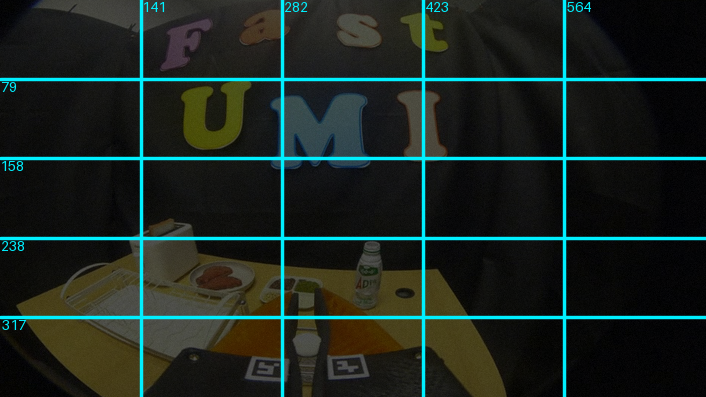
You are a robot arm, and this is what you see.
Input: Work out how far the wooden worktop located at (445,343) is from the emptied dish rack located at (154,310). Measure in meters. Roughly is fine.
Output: 0.67 m
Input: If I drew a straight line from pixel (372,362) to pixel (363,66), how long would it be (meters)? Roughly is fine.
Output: 0.95 m
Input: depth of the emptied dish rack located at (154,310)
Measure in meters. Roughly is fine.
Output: 0.38 m
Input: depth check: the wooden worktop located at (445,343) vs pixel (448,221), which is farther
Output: Pixel (448,221)
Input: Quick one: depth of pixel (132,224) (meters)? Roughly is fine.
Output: 0.79 m
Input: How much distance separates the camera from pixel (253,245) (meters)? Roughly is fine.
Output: 0.86 m
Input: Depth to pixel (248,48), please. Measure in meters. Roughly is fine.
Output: 0.73 m
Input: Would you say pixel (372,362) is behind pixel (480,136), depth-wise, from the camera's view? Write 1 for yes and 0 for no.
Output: 0
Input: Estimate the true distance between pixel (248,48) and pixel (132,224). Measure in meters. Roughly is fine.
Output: 1.05 m
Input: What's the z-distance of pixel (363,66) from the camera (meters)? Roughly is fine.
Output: 0.78 m
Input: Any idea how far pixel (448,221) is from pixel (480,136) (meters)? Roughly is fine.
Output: 0.38 m
